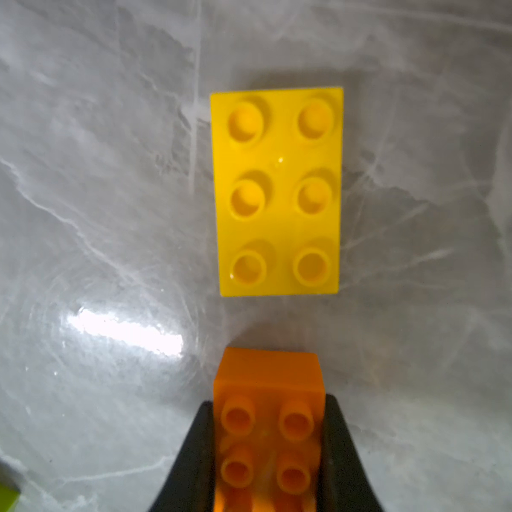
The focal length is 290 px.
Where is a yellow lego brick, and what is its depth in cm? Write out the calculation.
Location: (276, 130)
Endpoints: (215, 195), (340, 190)
Size in pixels = √((340 − 215)² + (195 − 190)²) = 125 px
Real size ≈ 3.1 cm
Distance from the camera = focal length × real size ÷ size in pixels = 290 × 3.1 ÷ 125 = 7.2 cm
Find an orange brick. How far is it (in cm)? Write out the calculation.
Location: (270, 391)
Endpoints: (215, 430), (321, 430)
Size in pixels = 321 − 215 = 106 px
Real size ≈ 3.0 cm
Distance from the camera = focal length × real size ÷ size in pixels = 290 × 3.0 ÷ 106 = 8.2 cm
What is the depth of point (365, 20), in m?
0.08
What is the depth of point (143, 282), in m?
0.10
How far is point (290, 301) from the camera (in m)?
0.10
